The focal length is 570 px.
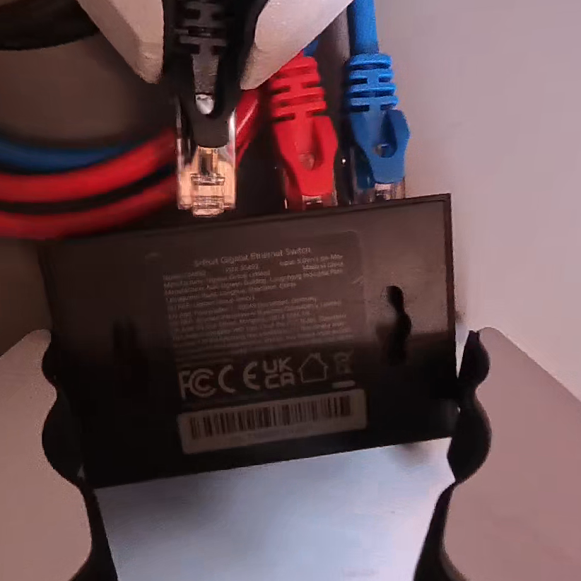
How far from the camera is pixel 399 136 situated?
0.122 metres

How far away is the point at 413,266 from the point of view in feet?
0.397

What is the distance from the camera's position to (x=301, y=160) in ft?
0.401

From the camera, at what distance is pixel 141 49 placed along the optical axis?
0.103 meters

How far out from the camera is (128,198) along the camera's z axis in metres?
0.130

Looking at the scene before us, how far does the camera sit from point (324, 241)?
0.119 m

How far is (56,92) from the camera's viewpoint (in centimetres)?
13.8

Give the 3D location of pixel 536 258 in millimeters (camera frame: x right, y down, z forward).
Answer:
(62, -7, 148)

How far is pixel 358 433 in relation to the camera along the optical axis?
0.121 meters

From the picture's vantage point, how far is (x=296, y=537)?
0.148 meters
